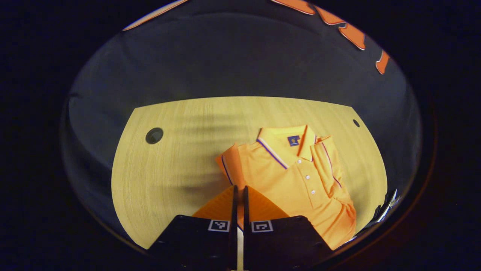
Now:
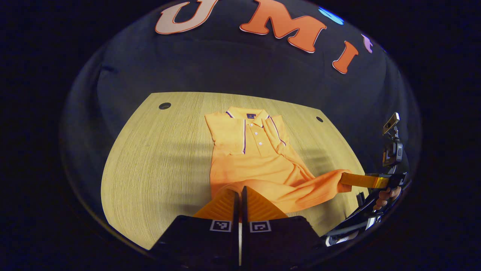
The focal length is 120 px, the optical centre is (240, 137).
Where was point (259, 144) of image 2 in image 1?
[311, 193]
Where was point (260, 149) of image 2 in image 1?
[312, 199]
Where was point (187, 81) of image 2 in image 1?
[183, 85]
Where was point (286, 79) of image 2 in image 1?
[327, 76]
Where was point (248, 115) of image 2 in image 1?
[289, 140]
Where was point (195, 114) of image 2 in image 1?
[210, 150]
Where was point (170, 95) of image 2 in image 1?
[161, 110]
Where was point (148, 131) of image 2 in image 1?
[149, 189]
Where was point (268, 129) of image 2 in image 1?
[319, 163]
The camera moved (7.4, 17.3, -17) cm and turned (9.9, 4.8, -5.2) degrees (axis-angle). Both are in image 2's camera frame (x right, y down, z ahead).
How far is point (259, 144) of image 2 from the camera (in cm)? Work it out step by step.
Match in image 1: (311, 193)
Lens distortion: too large to triangulate
Depth by eye ≈ 36.6 cm
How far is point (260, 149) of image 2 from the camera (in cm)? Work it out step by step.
Match in image 1: (312, 199)
Lens distortion: too large to triangulate
Depth by eye ≈ 35.2 cm
